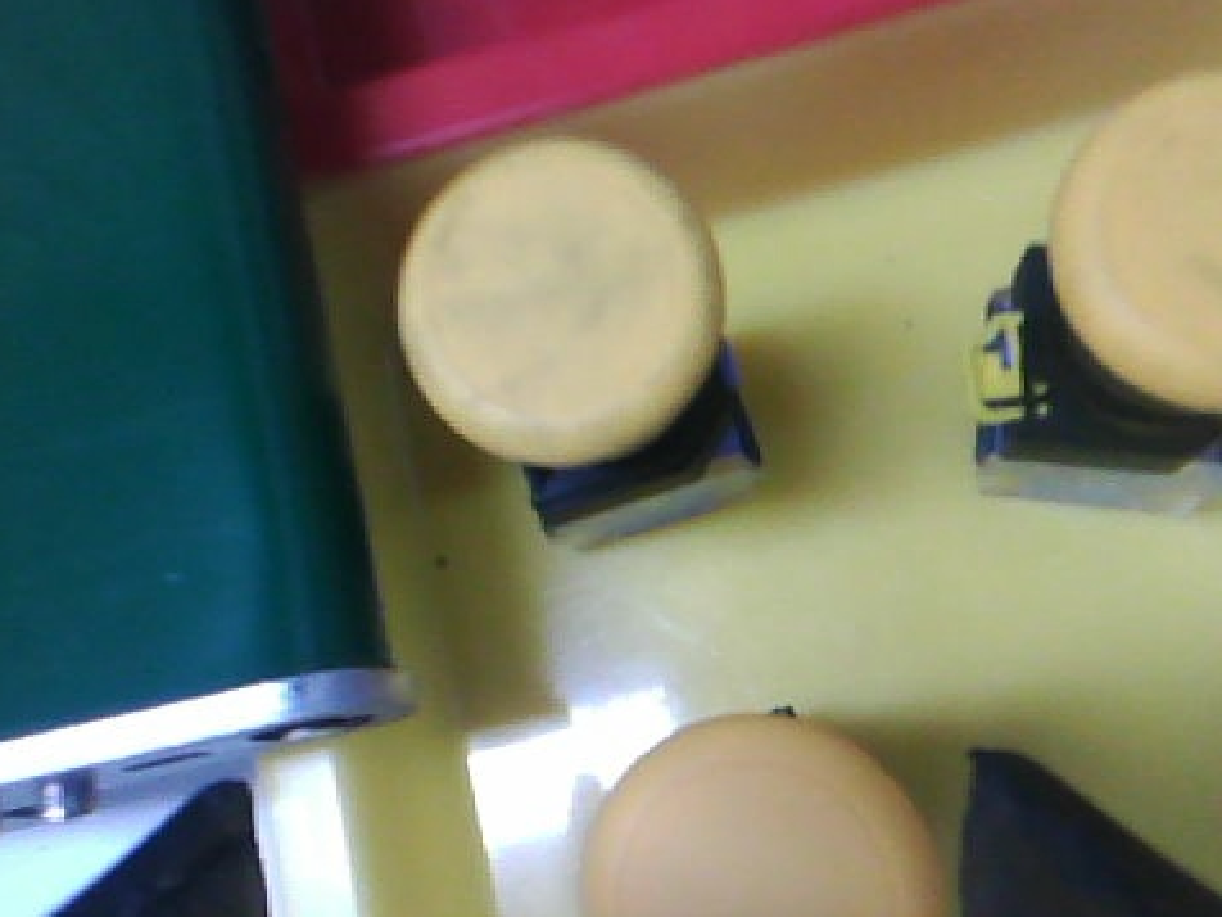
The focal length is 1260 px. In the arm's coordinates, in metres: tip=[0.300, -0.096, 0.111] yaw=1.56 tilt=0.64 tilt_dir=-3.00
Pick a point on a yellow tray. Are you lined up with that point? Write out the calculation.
Yellow tray: pixel (1215, 671)
Where the gripper would land, going straight down: (654, 868)
Error right in the image ~ 0.084 m
Error up in the image ~ 0.029 m
Image right, in the arm's axes = (cos(yaw), sin(yaw)) = (cos(1.56), sin(1.56)) = (0.011, 1.000)
Image up, in the arm's axes = (-sin(yaw), cos(yaw)) = (-1.000, 0.011)
Move = error right * image right + error up * image up = 0.084 * (0.011, 1.000) + 0.029 * (-1.000, 0.011) = (-0.028, 0.084) m
Goal = tip + move = (0.300, -0.096) + (-0.028, 0.084) = (0.272, -0.012) m
Length of the move = sqrt((-0.028)**2 + 0.084**2) = 0.089 m
Lined up (within 0.02 m)? 0.089 >= 0.02, so no
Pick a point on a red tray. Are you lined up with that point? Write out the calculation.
Red tray: pixel (673, 8)
Where the gripper would land, going straight down: (654, 868)
Error right in the image ~ 0.004 m
Error up in the image ~ 0.134 m
Image right, in the arm's axes = (cos(yaw), sin(yaw)) = (cos(1.56), sin(1.56)) = (0.011, 1.000)
Image up, in the arm's axes = (-sin(yaw), cos(yaw)) = (-1.000, 0.011)
Move = error right * image right + error up * image up = 0.004 * (0.011, 1.000) + 0.134 * (-1.000, 0.011) = (-0.134, 0.005) m
Goal = tip + move = (0.300, -0.096) + (-0.134, 0.005) = (0.166, -0.091) m
Length of the move = sqrt((-0.134)**2 + 0.005**2) = 0.134 m
Lined up (within 0.02 m)? 0.134 >= 0.02, so no
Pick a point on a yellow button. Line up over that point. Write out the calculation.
Yellow button: pixel (560, 294)
Where the gripper would land, going straight down: (654, 868)
Error right in the image ~ -0.008 m
Error up in the image ~ 0.064 m
Image right, in the arm's axes = (cos(yaw), sin(yaw)) = (cos(1.56), sin(1.56)) = (0.011, 1.000)
Image up, in the arm's axes = (-sin(yaw), cos(yaw)) = (-1.000, 0.011)
Move = error right * image right + error up * image up = -0.008 * (0.011, 1.000) + 0.064 * (-1.000, 0.011) = (-0.064, -0.007) m
Goal = tip + move = (0.300, -0.096) + (-0.064, -0.007) = (0.236, -0.103) m
Length of the move = sqrt((-0.064)**2 + (-0.007)**2) = 0.064 m
Lined up to begin with (within 0.02 m)? 0.064 >= 0.02, so no
